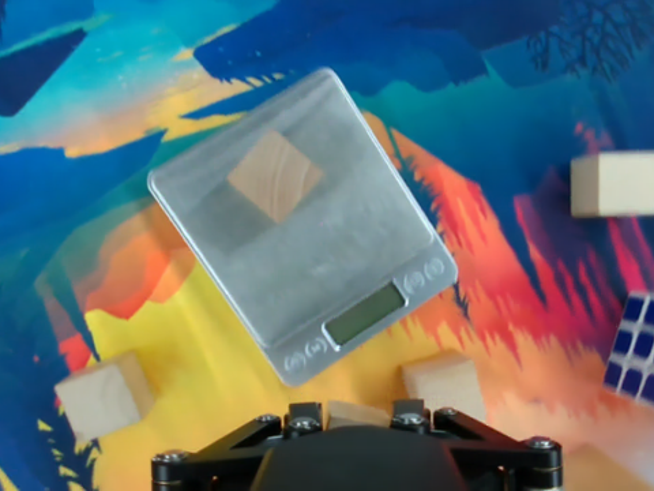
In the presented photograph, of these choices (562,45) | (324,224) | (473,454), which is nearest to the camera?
(473,454)

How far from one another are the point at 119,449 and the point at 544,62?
0.295 metres

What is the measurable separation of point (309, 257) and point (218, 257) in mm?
44

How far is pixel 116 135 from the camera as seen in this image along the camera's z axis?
12.09 inches

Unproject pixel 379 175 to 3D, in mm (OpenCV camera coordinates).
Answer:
(26, -35, 304)

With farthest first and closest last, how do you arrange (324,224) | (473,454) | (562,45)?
(562,45), (324,224), (473,454)

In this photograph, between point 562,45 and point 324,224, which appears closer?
point 324,224

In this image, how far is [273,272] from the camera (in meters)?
0.302

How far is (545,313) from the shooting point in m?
0.327

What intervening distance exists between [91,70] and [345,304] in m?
0.167

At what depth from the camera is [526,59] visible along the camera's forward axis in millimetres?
322

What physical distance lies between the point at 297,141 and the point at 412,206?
6.5 centimetres

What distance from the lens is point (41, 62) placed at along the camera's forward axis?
303 millimetres

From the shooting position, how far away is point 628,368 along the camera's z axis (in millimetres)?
308

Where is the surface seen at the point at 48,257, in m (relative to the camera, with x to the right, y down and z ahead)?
(-0.134, 0.006, 0.306)

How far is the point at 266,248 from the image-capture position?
301 millimetres

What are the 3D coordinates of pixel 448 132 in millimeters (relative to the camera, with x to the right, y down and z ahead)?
(64, -59, 320)

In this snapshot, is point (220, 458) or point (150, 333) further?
point (150, 333)

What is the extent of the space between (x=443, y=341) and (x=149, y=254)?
157 mm

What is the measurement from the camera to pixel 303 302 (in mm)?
304

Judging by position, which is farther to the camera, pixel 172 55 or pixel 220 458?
pixel 172 55

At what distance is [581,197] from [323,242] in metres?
0.137

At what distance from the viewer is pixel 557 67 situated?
32.3cm
